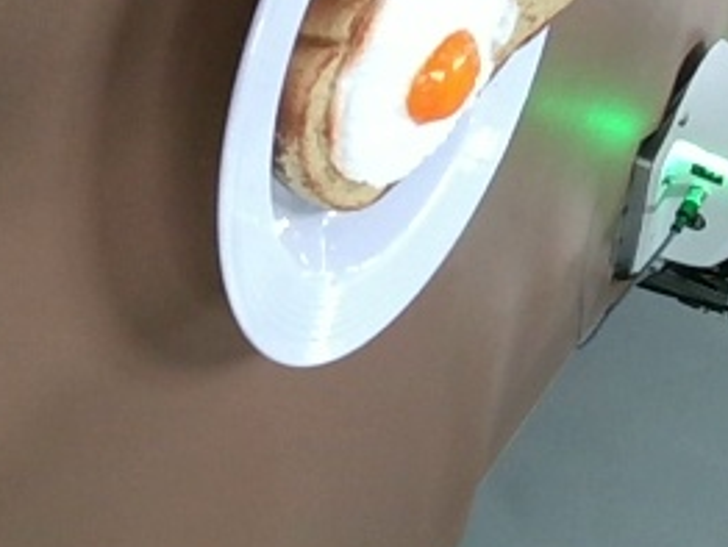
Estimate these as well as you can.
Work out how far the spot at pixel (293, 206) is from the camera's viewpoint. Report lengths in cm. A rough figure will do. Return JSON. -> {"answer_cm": 36}
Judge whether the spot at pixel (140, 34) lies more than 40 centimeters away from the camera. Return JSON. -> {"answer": false}
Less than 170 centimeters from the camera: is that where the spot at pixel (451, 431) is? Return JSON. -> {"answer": true}
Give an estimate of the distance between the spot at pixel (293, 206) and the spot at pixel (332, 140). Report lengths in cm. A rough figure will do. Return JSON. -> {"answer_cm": 3}
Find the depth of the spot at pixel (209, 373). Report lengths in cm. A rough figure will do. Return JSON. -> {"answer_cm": 40}
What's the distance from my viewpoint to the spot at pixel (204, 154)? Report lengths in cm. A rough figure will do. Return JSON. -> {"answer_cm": 34}
